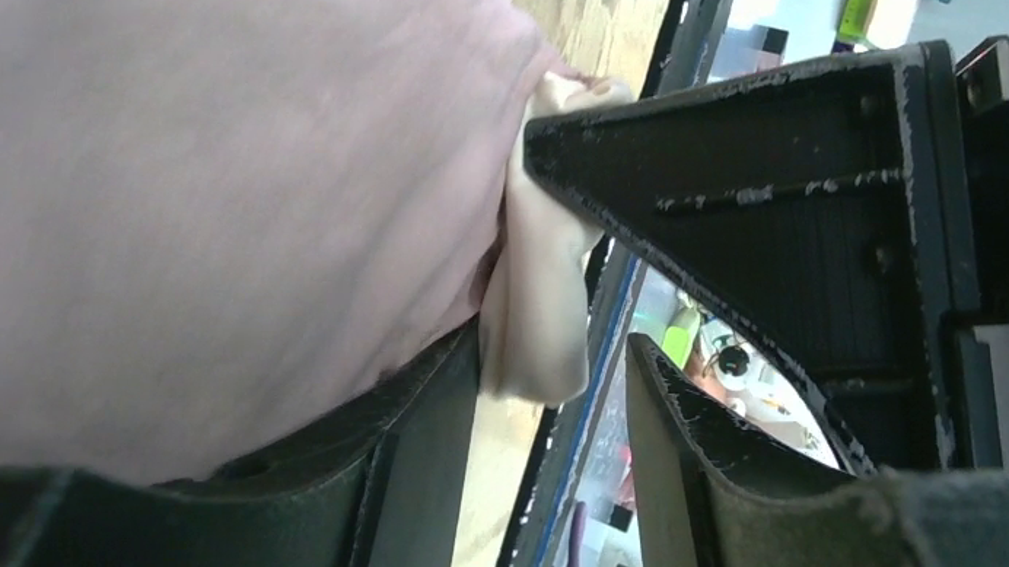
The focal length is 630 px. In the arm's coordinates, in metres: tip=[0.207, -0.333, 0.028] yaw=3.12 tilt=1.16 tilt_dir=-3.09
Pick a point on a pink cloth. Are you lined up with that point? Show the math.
Pink cloth: pixel (251, 56)
Going straight down, the gripper lands at: (548, 341)
Error right in the picture: about -0.033 m
Error up in the picture: about 0.084 m
Picture right, in the arm's axes = (cos(yaw), sin(yaw)) = (cos(3.12), sin(3.12)) = (-1.000, 0.022)
Picture up, in the arm's axes = (-sin(yaw), cos(yaw)) = (-0.022, -1.000)
Move = error right * picture right + error up * picture up = -0.033 * (-1.000, 0.022) + 0.084 * (-0.022, -1.000) = (0.031, -0.085) m
New position = tip + move = (0.207, -0.333) + (0.031, -0.085) = (0.238, -0.418) m
Length of the move = sqrt(0.031^2 + (-0.085)^2) = 0.090 m
Lined up (within 0.02 m)? 0.090 >= 0.02, so no
